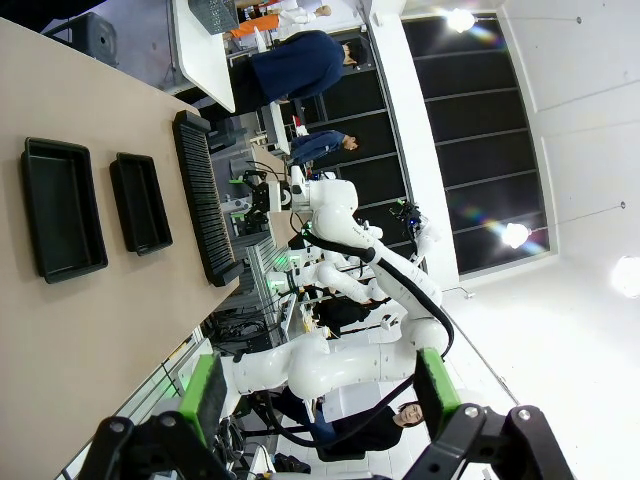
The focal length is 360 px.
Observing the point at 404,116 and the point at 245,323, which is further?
the point at 404,116

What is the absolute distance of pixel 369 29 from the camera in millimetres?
5215

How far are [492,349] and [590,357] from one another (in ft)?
4.167

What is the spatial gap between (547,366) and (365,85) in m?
4.852

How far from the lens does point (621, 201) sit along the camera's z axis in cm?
368.0

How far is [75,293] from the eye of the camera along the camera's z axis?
1.408 ft

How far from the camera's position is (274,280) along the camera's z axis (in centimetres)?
200.9

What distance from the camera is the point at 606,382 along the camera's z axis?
8.488ft

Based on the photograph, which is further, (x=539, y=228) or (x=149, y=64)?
(x=539, y=228)

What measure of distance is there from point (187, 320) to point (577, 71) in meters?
5.691

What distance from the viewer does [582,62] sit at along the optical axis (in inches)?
143.36

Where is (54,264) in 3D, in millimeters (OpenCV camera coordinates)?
(-358, 26, 394)

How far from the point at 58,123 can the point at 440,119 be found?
591.0cm

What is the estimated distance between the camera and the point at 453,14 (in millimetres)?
4966

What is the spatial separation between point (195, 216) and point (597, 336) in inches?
175.41

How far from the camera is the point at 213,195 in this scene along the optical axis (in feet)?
3.418

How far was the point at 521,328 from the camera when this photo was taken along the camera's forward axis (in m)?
4.134

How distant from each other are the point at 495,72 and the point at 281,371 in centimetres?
631.9

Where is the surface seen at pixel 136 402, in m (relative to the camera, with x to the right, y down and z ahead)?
(-0.405, 0.347, 0.673)

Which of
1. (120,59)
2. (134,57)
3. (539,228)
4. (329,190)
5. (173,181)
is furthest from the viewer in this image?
(539,228)

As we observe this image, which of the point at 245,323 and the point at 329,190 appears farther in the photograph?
the point at 245,323

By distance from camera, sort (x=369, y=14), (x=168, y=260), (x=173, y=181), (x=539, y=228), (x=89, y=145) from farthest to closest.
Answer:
(x=539, y=228), (x=369, y=14), (x=173, y=181), (x=168, y=260), (x=89, y=145)

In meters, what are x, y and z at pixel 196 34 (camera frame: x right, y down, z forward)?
(-0.473, -0.806, 1.164)
